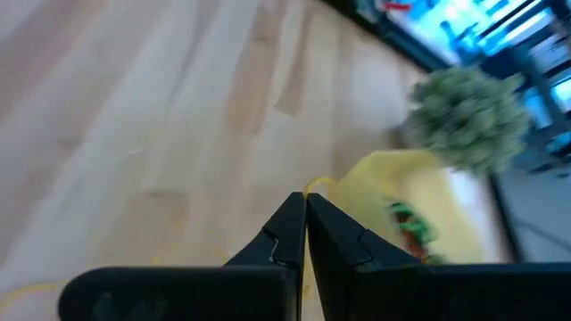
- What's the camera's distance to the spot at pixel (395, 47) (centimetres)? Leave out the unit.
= 56.5
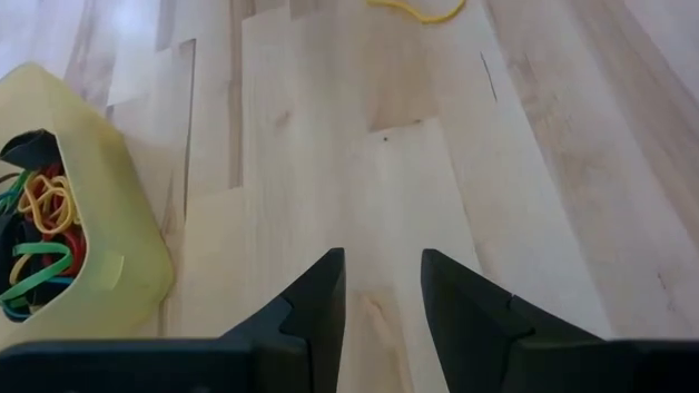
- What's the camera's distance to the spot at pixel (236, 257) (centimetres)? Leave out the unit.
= 22.0
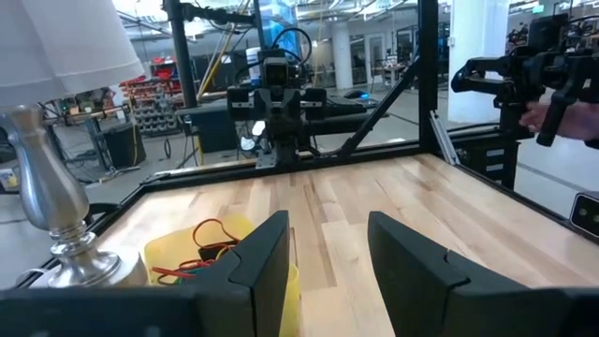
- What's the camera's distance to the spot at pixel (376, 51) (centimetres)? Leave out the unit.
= 327.9
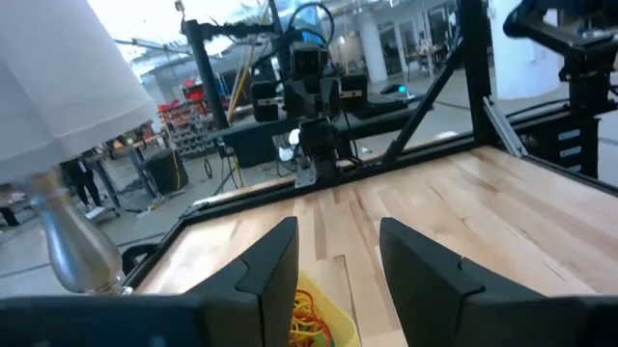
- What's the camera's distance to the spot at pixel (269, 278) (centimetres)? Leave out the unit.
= 6.5
